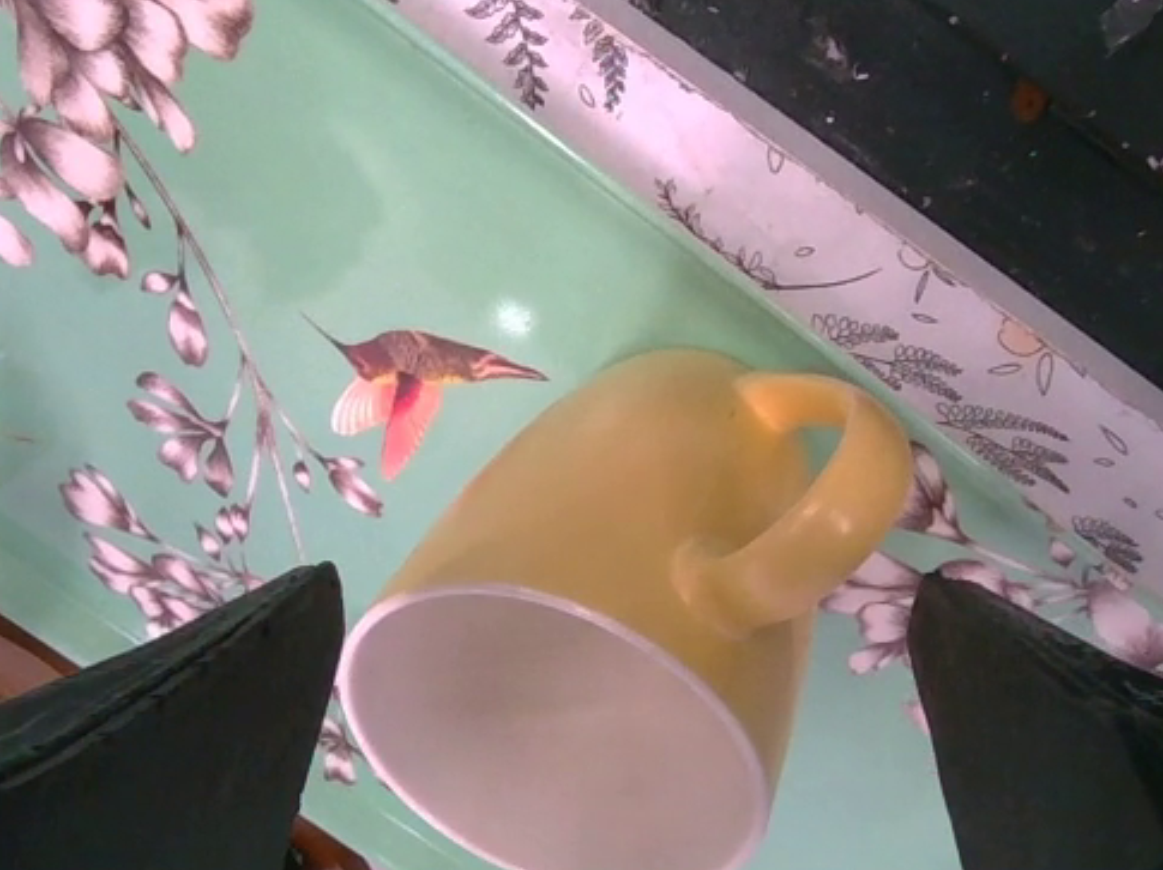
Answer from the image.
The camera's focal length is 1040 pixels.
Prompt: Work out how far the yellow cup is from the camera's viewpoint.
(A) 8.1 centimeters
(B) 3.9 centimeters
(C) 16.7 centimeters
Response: C

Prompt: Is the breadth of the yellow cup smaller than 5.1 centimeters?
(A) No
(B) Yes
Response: A

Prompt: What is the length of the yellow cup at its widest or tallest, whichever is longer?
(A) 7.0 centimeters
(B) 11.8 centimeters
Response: B

